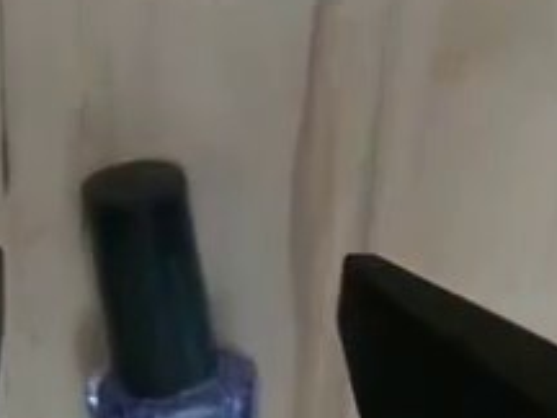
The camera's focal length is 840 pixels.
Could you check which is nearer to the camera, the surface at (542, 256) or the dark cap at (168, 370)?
dark cap at (168, 370)

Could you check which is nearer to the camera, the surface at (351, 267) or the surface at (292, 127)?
surface at (351, 267)

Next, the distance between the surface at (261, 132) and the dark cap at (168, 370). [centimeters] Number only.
3.9

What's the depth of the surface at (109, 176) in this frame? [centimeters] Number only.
12.3

